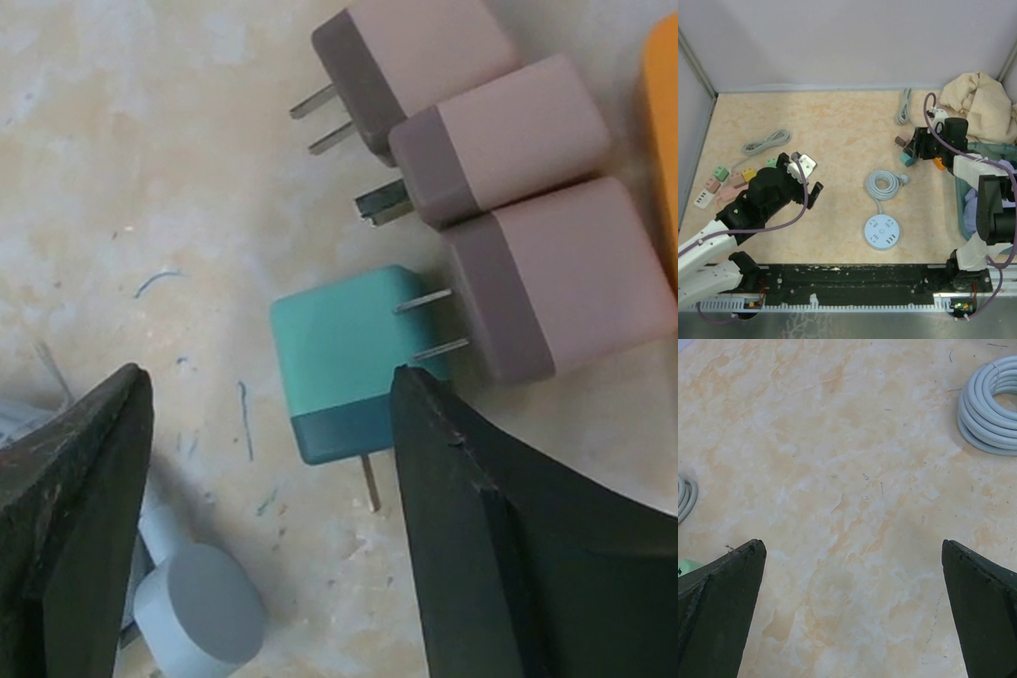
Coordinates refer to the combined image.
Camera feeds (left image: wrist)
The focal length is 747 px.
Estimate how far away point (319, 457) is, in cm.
19.4
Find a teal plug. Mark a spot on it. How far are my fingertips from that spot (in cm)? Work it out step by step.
Where the fingertips would meet: at (276, 380), depth ≈ 14.9 cm
Teal plug: at (348, 358), depth ≈ 19.2 cm
Ahead = object depth - fingertip depth = 19.2 - 14.9 = 4.3 cm
Right of the fingertips ≈ 1.7 cm
Down from the fingertips ≈ 0.1 cm
Distance = √(ahead² + right² + down²) = √(4.3² + 1.7² + 0.1²) = 4.6 cm
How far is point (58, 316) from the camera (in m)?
0.260
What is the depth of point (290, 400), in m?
0.199
